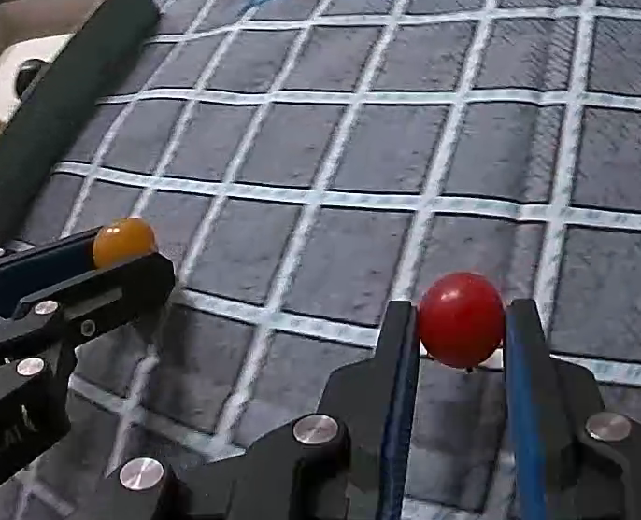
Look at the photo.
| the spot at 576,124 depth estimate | 15.6 cm |
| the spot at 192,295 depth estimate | 18.8 cm |
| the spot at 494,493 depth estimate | 12.1 cm |
